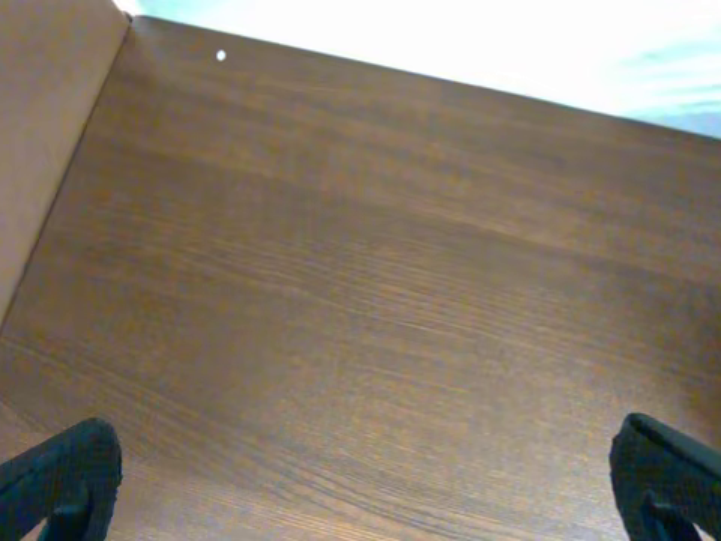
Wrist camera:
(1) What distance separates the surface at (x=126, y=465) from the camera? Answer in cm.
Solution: 42.3 centimeters
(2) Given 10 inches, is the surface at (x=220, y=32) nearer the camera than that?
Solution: nope
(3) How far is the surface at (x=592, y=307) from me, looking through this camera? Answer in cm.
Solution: 43.4 centimeters
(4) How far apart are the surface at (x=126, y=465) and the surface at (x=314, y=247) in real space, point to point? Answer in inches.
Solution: 9.8 inches
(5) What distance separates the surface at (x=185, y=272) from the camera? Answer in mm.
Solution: 460 millimeters
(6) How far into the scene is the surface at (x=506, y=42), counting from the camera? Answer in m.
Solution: 0.421 meters
